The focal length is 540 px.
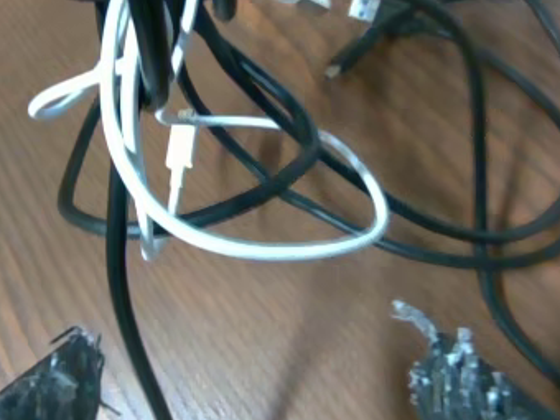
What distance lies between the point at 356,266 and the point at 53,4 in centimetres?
24.2

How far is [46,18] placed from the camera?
306 millimetres

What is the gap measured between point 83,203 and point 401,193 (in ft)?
0.475

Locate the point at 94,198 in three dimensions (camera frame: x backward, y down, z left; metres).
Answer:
(-0.248, -0.005, 0.088)

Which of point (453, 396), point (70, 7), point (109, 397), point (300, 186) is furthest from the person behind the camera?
point (70, 7)

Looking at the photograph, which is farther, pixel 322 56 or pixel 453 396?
pixel 322 56

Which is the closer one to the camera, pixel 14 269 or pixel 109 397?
pixel 109 397

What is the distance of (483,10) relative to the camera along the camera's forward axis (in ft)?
0.866

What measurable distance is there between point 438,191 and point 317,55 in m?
0.093

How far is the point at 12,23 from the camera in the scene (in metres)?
0.309

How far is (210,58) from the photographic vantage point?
0.901ft

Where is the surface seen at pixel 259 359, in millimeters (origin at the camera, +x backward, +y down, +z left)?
(-207, 57, 8)

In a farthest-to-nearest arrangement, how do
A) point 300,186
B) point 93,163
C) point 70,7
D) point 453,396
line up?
point 70,7 → point 93,163 → point 300,186 → point 453,396

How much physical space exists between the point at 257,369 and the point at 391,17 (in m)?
0.180

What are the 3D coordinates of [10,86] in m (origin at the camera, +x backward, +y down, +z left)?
(-0.287, -0.069, 0.151)

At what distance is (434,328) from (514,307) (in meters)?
0.034

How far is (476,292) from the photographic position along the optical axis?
207mm

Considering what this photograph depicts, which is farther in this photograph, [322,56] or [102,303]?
[322,56]

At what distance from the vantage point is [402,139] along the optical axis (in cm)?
23.9

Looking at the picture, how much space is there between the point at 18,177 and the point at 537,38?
259mm

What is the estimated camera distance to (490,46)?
25.4 cm

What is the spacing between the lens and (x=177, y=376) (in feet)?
0.683

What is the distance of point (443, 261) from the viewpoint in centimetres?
21.1
